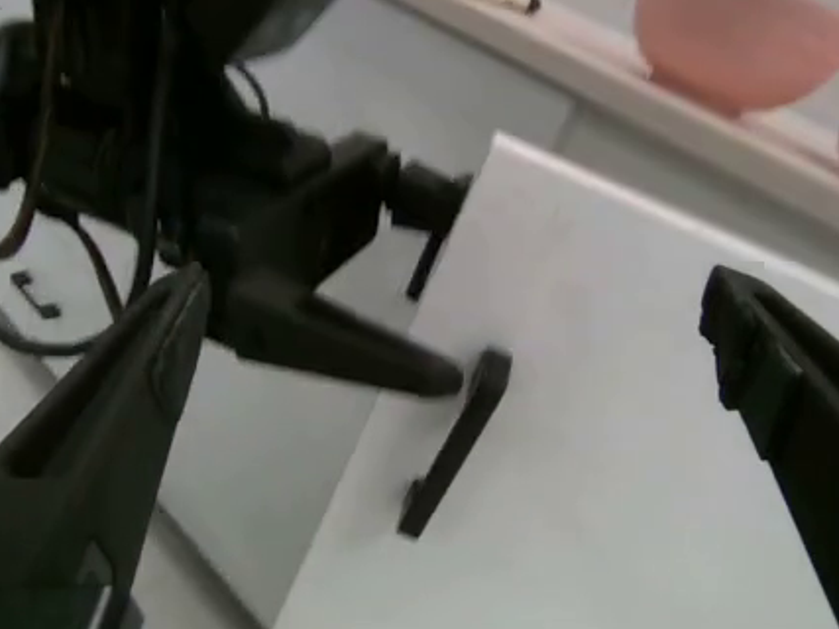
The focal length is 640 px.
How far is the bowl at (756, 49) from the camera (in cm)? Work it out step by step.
Actual size ≈ 12.3 cm
Edge pixels: (637, 2), (827, 78)
Apparent size = √((827 - 637)² + (78 - 2)²) = 205 px
Distance = focal length · actual size / apparent size = 640 · 12.3 / 205 = 38.4 cm
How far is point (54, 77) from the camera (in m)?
0.204
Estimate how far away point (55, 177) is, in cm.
22.3
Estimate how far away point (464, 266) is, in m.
0.217
